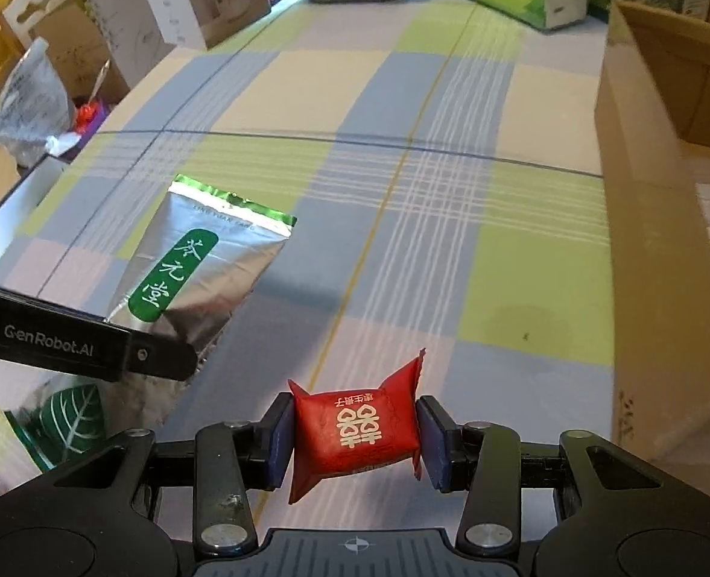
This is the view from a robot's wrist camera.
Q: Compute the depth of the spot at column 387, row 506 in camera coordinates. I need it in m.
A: Around 0.219 metres.
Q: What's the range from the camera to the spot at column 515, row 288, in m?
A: Around 0.282 metres.
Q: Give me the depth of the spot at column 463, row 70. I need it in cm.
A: Around 43.6 centimetres.
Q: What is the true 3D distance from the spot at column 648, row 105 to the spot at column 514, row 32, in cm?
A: Around 35.9 centimetres.
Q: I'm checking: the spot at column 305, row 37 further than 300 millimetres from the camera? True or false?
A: True.
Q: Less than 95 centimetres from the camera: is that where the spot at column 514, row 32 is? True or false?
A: True.
